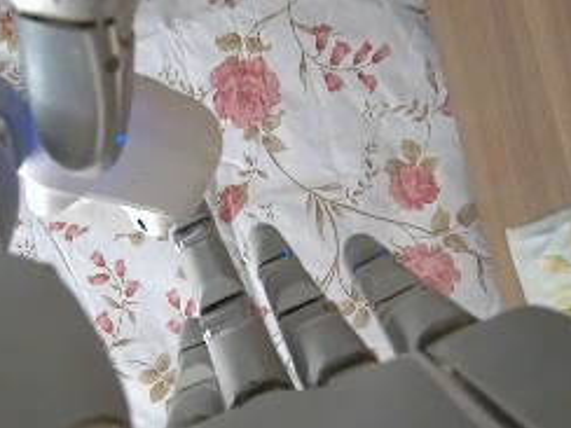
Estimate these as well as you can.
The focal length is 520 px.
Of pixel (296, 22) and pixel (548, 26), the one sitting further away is pixel (296, 22).
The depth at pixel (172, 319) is 57 cm.
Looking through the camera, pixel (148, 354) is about 57 cm away.
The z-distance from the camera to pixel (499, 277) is 56 cm.
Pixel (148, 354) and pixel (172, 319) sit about 5 cm from each other.
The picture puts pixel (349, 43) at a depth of 63 cm.
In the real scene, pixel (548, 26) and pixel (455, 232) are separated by 22 cm, point to point.
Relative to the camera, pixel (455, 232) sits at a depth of 58 cm.
